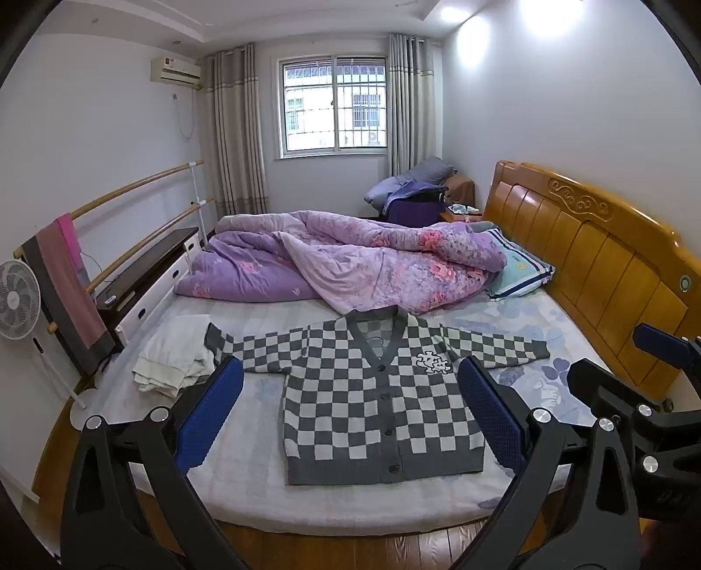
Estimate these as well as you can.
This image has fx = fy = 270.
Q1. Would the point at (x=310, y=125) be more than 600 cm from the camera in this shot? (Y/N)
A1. N

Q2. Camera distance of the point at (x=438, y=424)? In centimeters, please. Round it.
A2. 66 cm

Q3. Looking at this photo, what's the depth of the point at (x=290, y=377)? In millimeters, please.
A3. 810 mm

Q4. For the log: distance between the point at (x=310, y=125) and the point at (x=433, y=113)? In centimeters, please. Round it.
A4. 163 cm

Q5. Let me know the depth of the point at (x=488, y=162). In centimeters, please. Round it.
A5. 201 cm

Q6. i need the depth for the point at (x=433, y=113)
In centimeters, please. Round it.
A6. 283 cm

